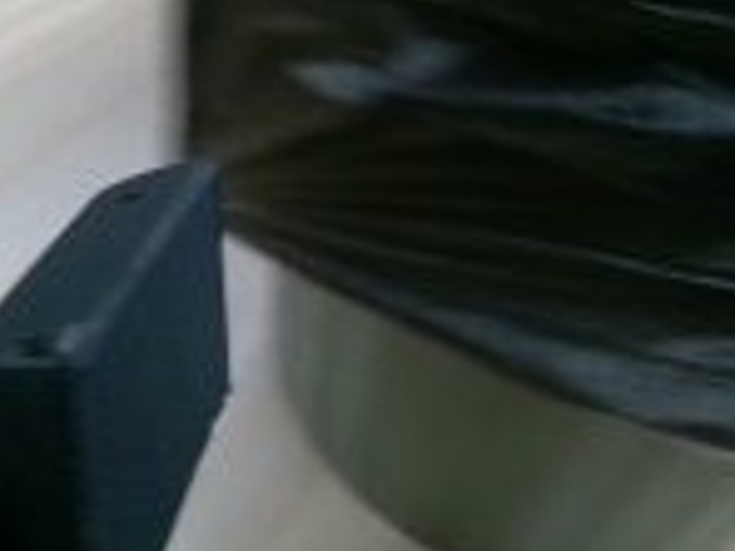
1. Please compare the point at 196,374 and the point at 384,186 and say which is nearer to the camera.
the point at 196,374
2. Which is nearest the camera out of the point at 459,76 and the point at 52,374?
the point at 52,374
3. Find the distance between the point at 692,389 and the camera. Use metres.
0.168 m
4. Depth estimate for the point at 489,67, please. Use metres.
0.151 m
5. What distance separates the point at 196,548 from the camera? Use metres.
0.266 m
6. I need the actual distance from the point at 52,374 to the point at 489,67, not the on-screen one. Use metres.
0.094 m
